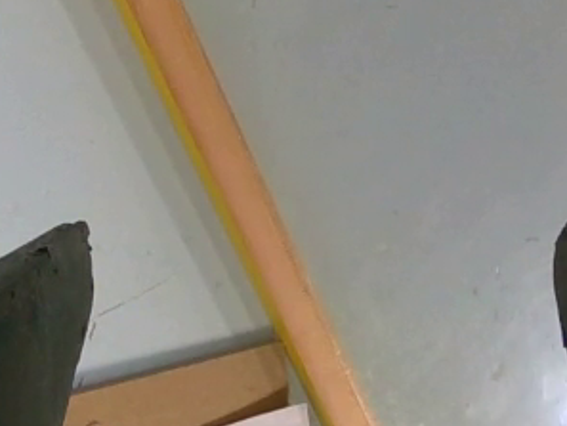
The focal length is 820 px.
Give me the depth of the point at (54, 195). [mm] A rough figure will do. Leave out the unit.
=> 280
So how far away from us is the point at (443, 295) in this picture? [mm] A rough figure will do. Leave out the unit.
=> 353
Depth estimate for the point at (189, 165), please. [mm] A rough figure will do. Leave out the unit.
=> 296
